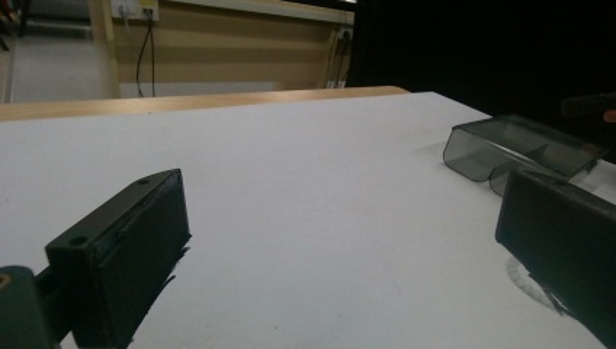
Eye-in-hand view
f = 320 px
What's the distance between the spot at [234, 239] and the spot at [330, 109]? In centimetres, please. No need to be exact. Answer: 31 centimetres
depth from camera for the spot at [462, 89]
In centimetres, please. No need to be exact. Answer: 115 centimetres
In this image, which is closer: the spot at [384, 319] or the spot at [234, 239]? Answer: The spot at [384, 319]
